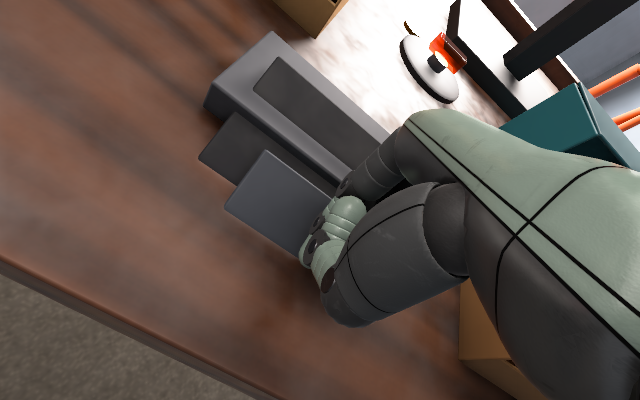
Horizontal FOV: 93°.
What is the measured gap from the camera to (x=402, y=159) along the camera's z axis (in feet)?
0.424

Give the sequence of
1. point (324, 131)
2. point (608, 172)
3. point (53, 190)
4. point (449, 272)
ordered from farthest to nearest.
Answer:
point (324, 131) → point (53, 190) → point (449, 272) → point (608, 172)

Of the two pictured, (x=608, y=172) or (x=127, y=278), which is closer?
(x=608, y=172)

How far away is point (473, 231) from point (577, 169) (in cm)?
2.5

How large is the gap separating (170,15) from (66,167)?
143 mm

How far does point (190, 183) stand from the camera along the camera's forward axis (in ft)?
0.593

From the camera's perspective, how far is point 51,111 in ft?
0.511

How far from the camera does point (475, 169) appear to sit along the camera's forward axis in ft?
0.282

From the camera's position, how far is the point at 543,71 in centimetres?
100.9

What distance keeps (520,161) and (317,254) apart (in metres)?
0.100

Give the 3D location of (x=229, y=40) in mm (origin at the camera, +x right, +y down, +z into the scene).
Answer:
(-74, -130, 249)

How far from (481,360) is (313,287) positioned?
0.143 metres

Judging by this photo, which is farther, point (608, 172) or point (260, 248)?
point (260, 248)

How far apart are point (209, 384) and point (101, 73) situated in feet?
2.752

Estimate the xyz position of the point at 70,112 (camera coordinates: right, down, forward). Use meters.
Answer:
(-0.131, -0.046, 0.161)

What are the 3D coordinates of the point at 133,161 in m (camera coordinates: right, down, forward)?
(-0.102, -0.021, 0.168)

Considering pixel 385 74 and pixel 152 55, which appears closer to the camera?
pixel 152 55

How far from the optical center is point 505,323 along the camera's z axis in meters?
0.069

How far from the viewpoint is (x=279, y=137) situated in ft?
0.670

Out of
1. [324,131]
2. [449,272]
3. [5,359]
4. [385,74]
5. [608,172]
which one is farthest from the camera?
[5,359]

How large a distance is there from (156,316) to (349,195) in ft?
0.380

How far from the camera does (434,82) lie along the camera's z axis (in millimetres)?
428

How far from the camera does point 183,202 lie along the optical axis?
0.174m
